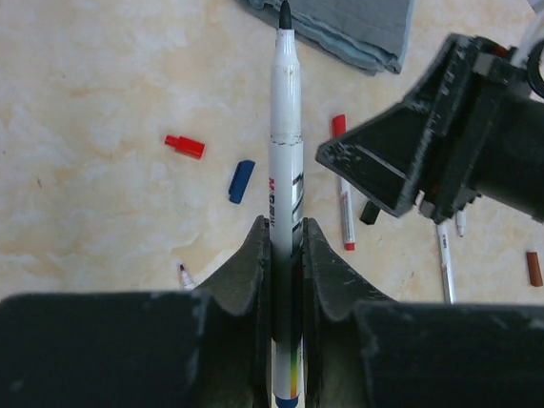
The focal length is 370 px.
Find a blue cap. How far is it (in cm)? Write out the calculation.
Position in the image: (243, 172)
Endpoints: (232, 202), (247, 160)
Size in the image = √((247 − 232)² + (202 − 160)²) = 45 px
Physical size ≈ 4.2 cm
Distance from the camera = focal length × physical size ÷ size in the image = 370 × 4.2 ÷ 45 = 34.5 cm
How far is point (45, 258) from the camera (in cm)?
28.0
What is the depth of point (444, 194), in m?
0.195
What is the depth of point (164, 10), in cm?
35.5
